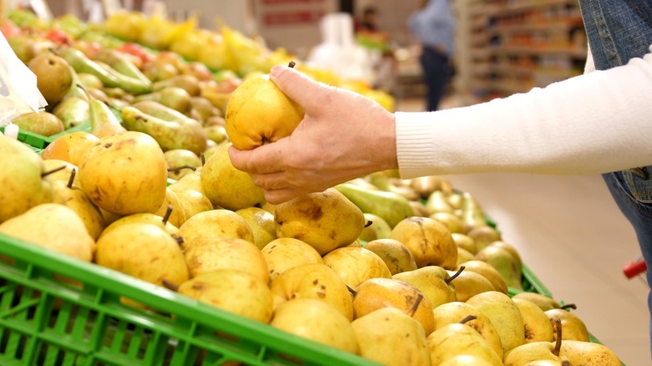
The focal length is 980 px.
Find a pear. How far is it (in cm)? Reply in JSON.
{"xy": [231, 293], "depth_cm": 90.7}
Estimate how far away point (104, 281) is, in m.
0.826
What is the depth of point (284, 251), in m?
1.087
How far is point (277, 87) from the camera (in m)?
1.081
